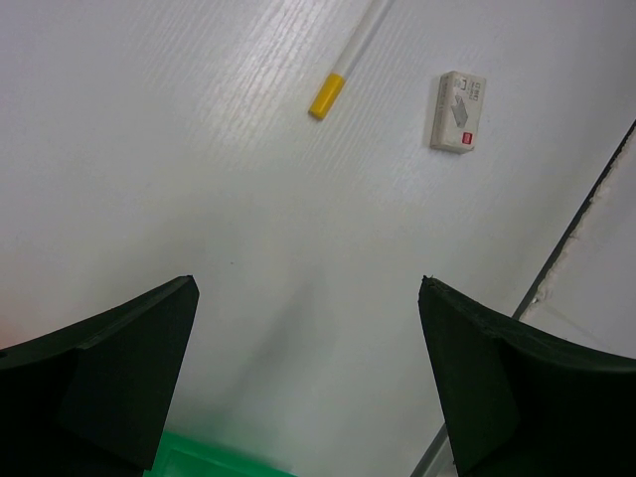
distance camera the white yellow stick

approximately 270 millimeters

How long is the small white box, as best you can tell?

approximately 57 millimeters

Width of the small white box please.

approximately 33 millimeters

